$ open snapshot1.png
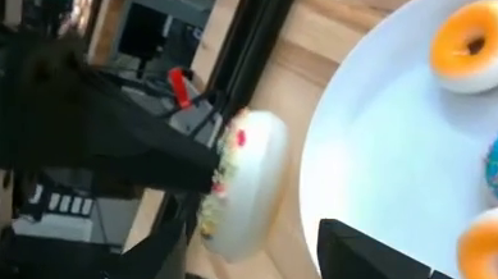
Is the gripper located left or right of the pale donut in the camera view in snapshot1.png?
left
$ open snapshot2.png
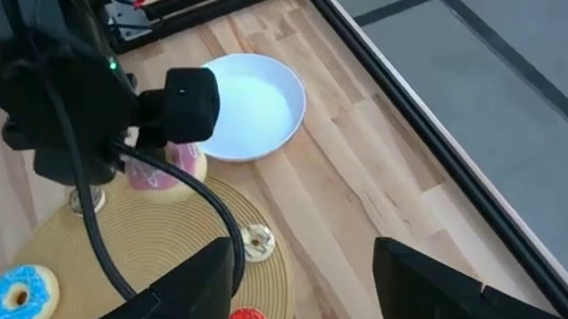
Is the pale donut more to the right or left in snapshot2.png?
left
